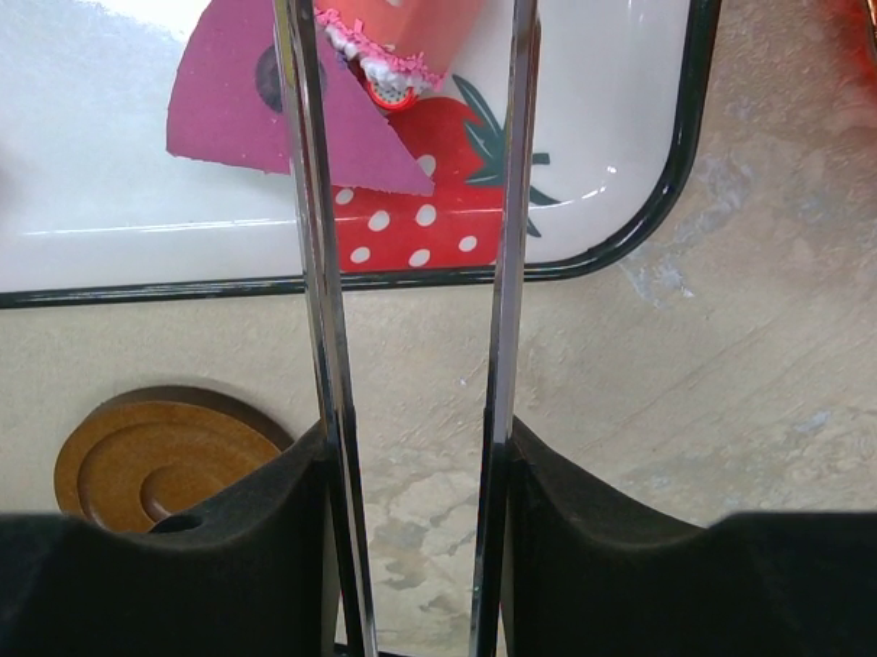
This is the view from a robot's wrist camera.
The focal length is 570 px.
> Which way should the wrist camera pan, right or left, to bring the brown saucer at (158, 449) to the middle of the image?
left
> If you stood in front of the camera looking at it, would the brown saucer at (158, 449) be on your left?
no
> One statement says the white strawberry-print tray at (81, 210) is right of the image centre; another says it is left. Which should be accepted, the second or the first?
the second
